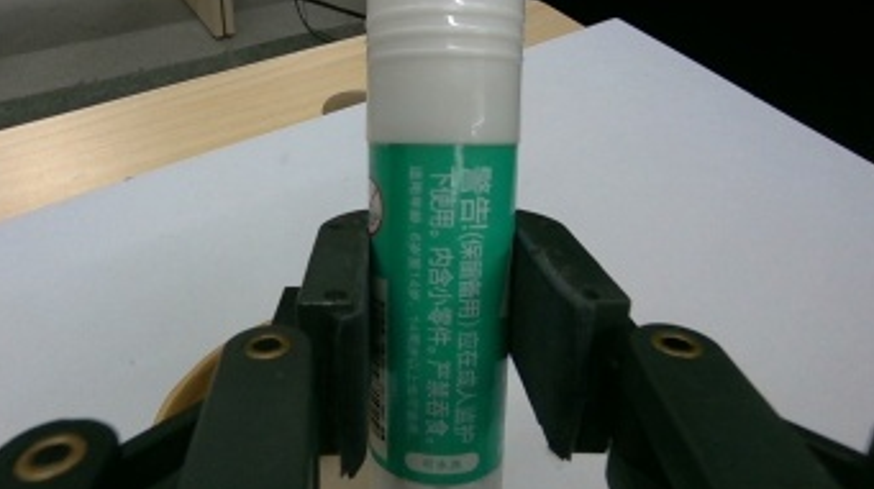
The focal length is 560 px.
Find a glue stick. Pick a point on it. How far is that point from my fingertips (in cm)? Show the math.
Where the fingertips would meet: pixel (438, 254), depth ≈ 11.4 cm
Glue stick: pixel (442, 8), depth ≈ 7.6 cm
Forward = object depth - fingertip depth = 7.6 - 11.4 = -3.8 cm
Right of the fingertips ≈ -0.3 cm
Down from the fingertips ≈ -3.6 cm
Straight-line distance = √(forward² + right² + down²) = √((-3.8)² + (-0.3)² + (-3.6)²) = 5.2 cm
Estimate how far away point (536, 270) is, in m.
0.078
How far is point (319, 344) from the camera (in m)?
0.069
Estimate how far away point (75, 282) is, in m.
0.236
